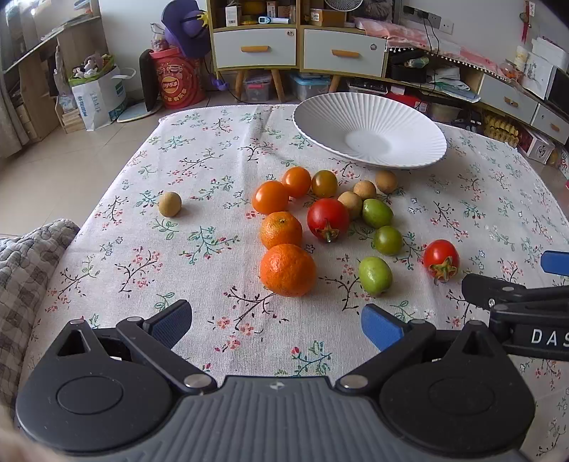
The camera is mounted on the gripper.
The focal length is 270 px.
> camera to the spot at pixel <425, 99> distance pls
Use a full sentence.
The range from the camera to the spot at pixel <425, 99> is 99 centimeters.
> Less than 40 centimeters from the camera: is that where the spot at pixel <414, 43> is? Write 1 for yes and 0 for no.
0
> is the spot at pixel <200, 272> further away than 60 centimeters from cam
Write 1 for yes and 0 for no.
0
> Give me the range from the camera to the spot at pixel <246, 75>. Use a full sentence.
The spot at pixel <246, 75> appears at a camera distance of 107 centimeters.
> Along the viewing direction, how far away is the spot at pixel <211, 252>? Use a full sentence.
The spot at pixel <211, 252> is at a depth of 24 centimeters.
